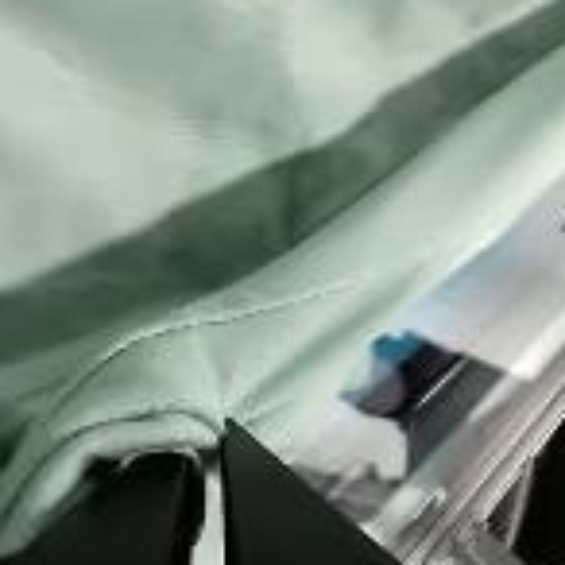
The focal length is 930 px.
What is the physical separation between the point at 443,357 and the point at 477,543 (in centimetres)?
15.2

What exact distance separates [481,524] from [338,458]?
21.4 cm

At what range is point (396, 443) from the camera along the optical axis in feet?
1.80

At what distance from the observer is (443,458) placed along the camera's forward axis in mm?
612

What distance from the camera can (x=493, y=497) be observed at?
68.0 centimetres

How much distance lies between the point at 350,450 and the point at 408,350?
66 mm

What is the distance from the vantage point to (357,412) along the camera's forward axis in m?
0.49

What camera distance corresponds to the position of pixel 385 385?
51.2 centimetres

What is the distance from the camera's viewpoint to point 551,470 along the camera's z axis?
75.5 cm

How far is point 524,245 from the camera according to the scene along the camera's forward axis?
617 millimetres

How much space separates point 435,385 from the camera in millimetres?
572

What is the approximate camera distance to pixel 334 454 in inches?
19.17

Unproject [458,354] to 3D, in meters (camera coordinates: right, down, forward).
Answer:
(0.109, 0.045, 0.590)

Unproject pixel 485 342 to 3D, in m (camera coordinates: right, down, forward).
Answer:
(0.133, 0.040, 0.622)

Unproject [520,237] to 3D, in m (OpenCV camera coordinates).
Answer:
(0.150, -0.028, 0.605)
